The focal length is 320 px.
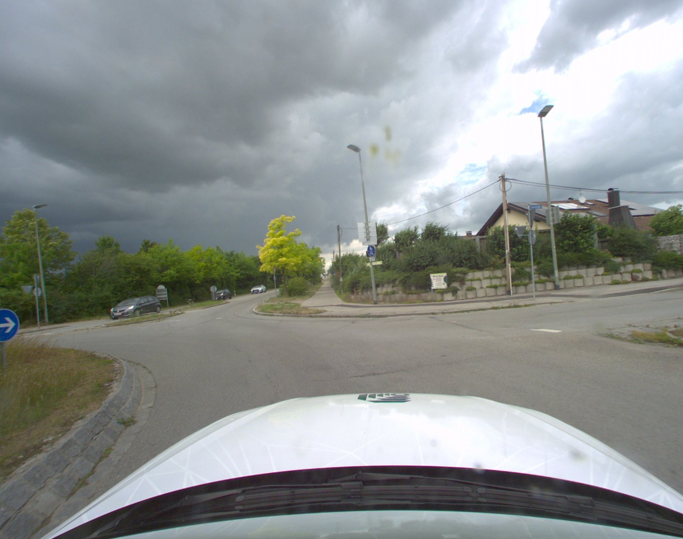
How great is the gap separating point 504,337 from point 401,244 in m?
12.4

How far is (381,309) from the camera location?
13.2 metres

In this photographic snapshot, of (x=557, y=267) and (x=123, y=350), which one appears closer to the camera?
(x=123, y=350)

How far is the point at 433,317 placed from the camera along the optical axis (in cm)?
1045

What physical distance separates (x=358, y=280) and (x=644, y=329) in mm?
15682

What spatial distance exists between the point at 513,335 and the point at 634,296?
774cm

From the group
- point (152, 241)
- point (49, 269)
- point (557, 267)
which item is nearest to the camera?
point (557, 267)

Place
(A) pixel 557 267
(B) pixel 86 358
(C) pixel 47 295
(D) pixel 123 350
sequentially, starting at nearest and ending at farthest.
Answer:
(B) pixel 86 358 → (D) pixel 123 350 → (A) pixel 557 267 → (C) pixel 47 295

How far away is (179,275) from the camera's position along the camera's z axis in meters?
41.0

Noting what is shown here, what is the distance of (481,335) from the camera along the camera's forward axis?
6.76 m

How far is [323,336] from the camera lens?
28.4 feet

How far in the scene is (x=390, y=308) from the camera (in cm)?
1302

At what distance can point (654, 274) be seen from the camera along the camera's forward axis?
1353 cm

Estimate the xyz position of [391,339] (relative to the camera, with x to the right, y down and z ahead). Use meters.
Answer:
(1.22, 1.62, 7.34)

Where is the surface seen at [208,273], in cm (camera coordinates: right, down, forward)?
(-2046, 72, 5311)

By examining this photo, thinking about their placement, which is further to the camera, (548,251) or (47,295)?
(47,295)

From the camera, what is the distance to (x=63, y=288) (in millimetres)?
30848

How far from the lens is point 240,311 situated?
20448 millimetres

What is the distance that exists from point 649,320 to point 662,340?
77.2 inches

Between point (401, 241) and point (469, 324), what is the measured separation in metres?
10.4

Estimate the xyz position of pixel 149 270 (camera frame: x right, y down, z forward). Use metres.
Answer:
(-19.28, 0.16, 35.25)

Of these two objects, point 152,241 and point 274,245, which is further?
point 152,241

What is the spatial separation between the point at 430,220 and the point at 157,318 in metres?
16.7
